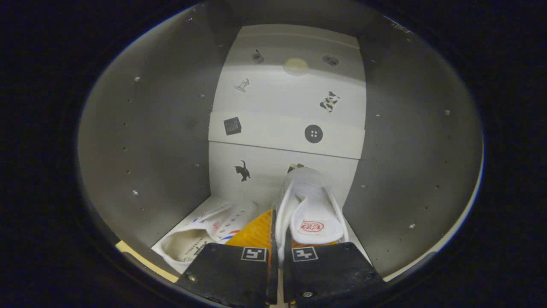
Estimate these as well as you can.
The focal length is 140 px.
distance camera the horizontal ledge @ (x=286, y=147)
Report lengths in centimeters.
About 29 centimeters.
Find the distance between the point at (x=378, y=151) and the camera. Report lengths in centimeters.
About 22 centimeters.
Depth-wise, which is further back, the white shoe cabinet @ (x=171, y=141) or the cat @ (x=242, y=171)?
The cat.
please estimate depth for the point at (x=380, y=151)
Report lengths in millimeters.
About 212 millimeters.
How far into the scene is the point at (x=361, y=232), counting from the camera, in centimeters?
About 20 centimeters.
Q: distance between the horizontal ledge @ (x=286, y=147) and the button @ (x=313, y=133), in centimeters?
About 7 centimeters.
